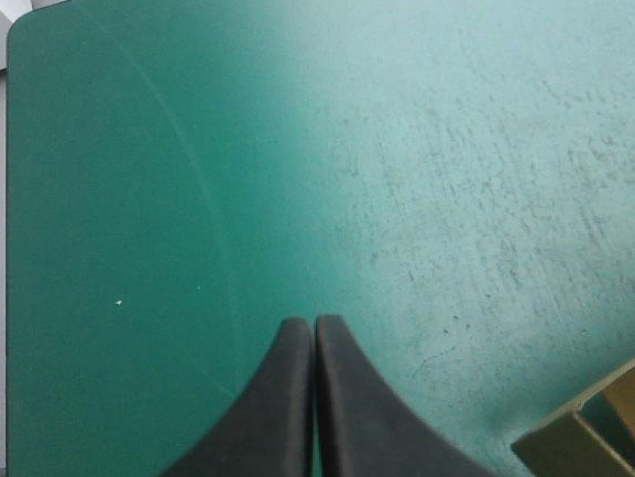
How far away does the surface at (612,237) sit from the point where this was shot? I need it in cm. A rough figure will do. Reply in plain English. Looking through the camera, the surface at (612,237) is about 42 cm away.
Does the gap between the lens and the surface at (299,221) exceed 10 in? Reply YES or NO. YES
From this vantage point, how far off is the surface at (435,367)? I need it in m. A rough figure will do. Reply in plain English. In camera coordinates, the surface at (435,367) has a depth of 0.41 m.
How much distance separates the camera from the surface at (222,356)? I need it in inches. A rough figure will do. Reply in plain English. Measured from the camera, the surface at (222,356) is 17 in away.
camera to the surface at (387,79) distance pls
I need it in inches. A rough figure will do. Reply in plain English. Relative to the camera, the surface at (387,79) sits at a depth of 19 in.
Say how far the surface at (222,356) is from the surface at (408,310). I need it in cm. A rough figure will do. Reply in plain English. The Euclidean distance from the surface at (222,356) to the surface at (408,310) measures 15 cm.
